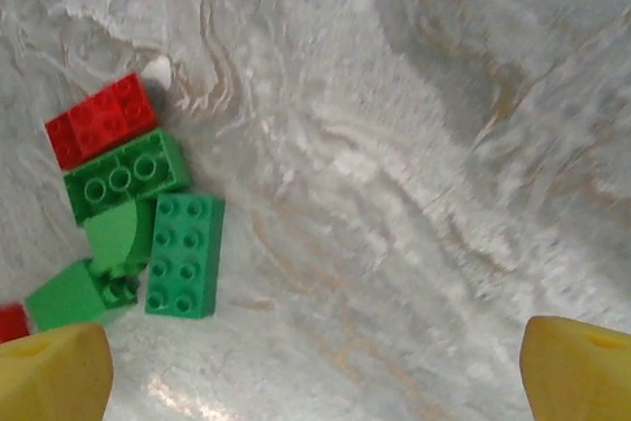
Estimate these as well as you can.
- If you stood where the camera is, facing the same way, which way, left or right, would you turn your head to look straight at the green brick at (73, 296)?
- left
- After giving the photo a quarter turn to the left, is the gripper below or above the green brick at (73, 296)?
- above
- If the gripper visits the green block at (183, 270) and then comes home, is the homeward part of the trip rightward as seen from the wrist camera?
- yes
